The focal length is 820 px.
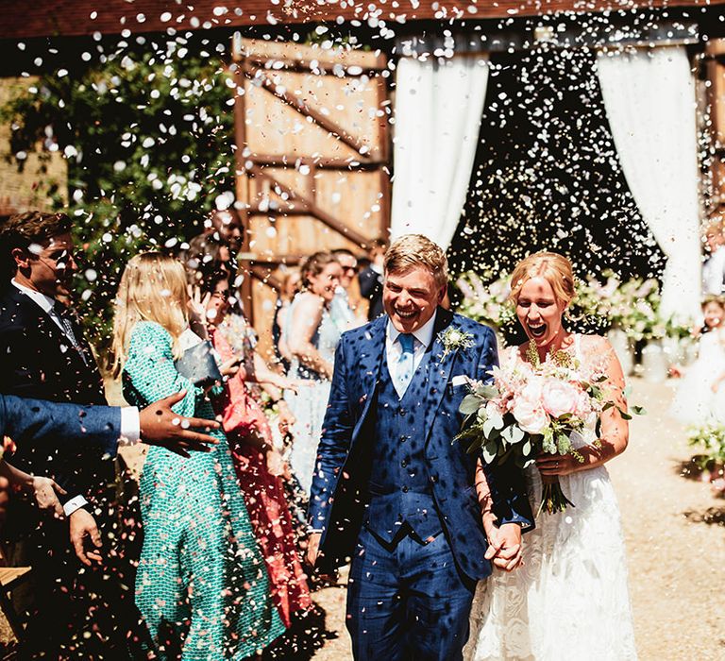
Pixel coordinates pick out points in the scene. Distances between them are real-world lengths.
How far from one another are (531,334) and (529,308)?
0.35 ft

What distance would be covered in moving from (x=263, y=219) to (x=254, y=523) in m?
5.01

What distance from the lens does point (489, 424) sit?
256 cm

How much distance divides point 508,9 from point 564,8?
0.54 meters

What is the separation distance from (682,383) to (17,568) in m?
5.82

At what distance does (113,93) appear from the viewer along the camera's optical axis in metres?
9.66

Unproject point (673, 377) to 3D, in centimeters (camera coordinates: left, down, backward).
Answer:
(-298, 45, -782)

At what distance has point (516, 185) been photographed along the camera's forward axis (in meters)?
10.4

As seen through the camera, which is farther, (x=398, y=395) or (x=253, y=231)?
(x=253, y=231)

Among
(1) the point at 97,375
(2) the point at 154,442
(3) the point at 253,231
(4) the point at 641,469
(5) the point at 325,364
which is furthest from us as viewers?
(3) the point at 253,231

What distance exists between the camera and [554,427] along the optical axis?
8.61 feet

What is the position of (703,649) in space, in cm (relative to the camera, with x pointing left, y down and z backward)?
(-156, 146, -374)

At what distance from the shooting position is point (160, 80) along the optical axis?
9.80 meters

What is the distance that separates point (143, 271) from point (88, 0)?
22.8 ft

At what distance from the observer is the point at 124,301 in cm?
345

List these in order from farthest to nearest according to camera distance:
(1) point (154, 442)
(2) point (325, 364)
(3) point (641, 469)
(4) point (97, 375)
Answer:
1. (3) point (641, 469)
2. (2) point (325, 364)
3. (4) point (97, 375)
4. (1) point (154, 442)

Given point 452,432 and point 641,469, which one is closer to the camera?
point 452,432

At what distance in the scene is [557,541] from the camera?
289 cm

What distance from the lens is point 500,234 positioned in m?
10.2

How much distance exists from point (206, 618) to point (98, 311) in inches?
265

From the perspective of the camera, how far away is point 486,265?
9438 mm

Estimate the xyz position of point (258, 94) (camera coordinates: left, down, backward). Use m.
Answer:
(1.06, -2.40, -8.31)

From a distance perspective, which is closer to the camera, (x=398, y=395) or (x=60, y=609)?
(x=398, y=395)
